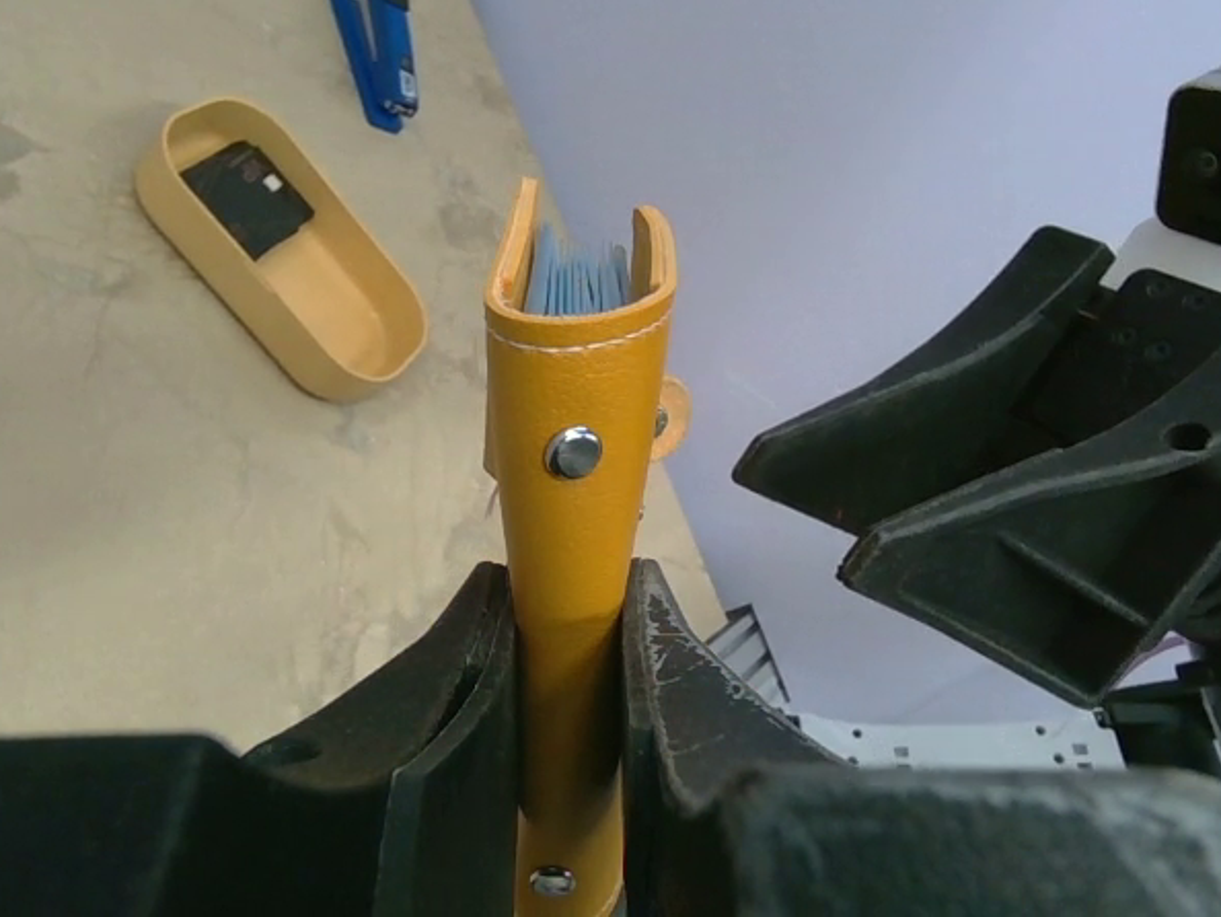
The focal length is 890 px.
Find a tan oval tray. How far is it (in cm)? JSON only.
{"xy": [329, 305], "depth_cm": 57.4}
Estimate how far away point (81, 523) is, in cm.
40.8
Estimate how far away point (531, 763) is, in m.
0.12
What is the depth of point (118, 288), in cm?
46.6
